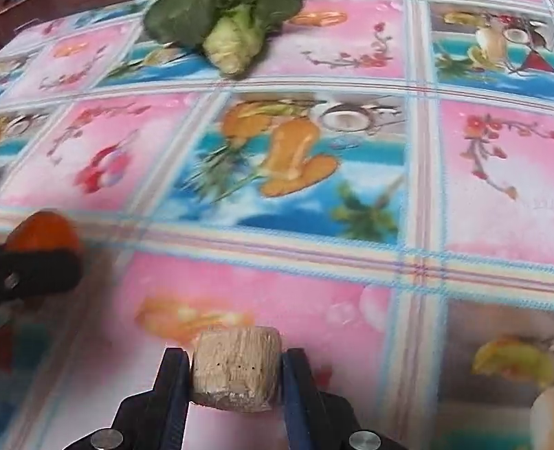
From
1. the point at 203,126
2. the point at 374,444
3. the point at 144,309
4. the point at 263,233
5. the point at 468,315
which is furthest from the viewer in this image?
the point at 203,126

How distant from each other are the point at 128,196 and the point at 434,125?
0.182 meters

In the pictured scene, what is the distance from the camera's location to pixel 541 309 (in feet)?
0.486

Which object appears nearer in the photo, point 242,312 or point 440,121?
point 242,312

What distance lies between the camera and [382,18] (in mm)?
326

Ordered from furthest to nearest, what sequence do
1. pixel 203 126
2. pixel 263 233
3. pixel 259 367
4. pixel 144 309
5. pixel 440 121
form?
pixel 203 126
pixel 440 121
pixel 263 233
pixel 144 309
pixel 259 367

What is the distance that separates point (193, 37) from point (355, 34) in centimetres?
13.2

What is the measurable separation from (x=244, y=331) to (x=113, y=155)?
0.189 m

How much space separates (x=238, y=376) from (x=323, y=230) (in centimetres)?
10.3

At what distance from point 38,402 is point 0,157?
0.235 meters

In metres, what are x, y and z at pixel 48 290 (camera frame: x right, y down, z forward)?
(-0.092, 0.026, 0.151)

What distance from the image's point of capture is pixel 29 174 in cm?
26.5

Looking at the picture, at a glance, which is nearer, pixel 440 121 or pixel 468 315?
pixel 468 315

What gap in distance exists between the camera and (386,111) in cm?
24.9

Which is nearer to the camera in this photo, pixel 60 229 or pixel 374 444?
pixel 374 444

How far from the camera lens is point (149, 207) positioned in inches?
8.59

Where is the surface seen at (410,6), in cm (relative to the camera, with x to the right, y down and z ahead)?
(12.2, -19.3, 32.7)

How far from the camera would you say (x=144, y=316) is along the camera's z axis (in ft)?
0.566

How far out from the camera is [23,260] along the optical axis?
0.450ft

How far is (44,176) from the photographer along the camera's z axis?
259 mm

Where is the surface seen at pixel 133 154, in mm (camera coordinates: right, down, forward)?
(-90, -45, 255)

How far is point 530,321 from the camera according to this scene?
0.146m

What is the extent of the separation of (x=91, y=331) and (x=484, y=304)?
168 mm
